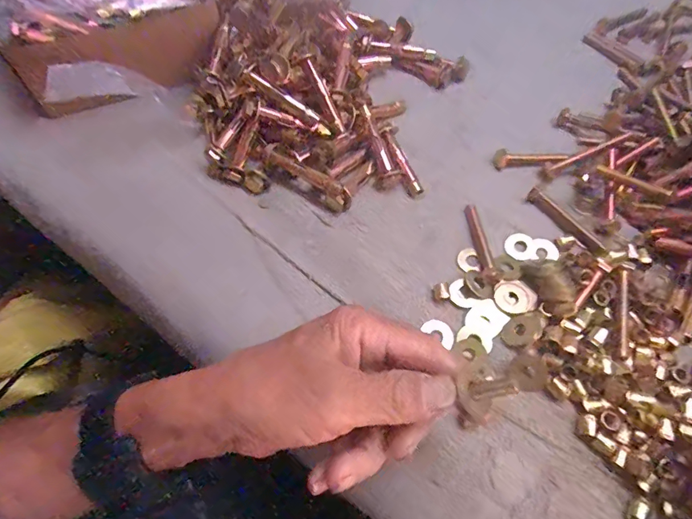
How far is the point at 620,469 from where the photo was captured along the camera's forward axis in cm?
22.4

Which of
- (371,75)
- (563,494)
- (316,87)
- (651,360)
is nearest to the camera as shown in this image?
(563,494)

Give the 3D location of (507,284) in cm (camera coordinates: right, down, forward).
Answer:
(10.4, 1.6, 27.9)

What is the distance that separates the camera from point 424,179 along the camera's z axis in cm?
32.5

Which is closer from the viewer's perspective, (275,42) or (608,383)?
(608,383)

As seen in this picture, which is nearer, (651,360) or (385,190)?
(651,360)

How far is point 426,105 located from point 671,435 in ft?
0.91

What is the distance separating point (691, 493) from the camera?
21.6 centimetres

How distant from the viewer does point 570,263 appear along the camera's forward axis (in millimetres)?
284

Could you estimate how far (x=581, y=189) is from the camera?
315 millimetres

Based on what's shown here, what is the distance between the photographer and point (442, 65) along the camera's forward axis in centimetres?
36.8

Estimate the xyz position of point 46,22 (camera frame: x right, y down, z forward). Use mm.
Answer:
(-199, -158, 288)

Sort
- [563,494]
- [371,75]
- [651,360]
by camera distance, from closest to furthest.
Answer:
[563,494] → [651,360] → [371,75]

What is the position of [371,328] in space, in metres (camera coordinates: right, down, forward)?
(0.012, 0.031, 0.197)

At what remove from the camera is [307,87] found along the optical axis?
0.31 meters

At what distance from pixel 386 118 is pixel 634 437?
10.21 inches

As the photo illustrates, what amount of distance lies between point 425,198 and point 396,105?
0.09 metres

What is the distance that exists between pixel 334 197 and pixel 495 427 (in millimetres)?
175

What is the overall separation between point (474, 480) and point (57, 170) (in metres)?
0.37

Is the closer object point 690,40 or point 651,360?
point 651,360

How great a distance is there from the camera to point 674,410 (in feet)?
0.75

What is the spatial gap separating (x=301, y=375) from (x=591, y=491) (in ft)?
0.54

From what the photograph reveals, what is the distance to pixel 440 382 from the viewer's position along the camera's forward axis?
0.620 feet
